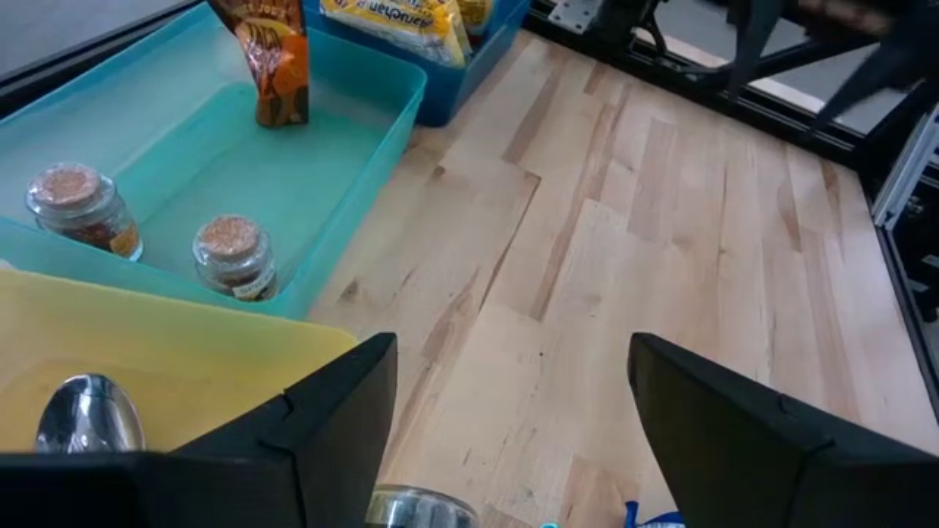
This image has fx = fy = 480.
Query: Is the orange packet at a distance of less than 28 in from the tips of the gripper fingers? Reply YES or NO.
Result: YES.
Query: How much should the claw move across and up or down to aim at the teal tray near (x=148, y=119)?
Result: 10.3 in to the left and 1.6 in up.
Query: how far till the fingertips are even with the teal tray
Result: 11.2 in.
